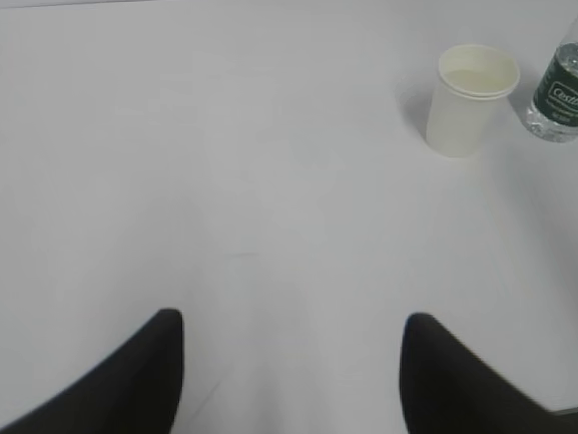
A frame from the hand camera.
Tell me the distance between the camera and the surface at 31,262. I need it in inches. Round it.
The distance between the lens and the surface at 31,262 is 16 in.

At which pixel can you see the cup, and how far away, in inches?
472,98, 16 in

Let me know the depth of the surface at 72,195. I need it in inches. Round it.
Along the camera's viewing axis, the surface at 72,195 is 18 in out.

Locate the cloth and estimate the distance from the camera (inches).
I can't find the cloth in this picture.

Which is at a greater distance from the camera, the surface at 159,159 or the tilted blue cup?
There isn't a tilted blue cup in this view.

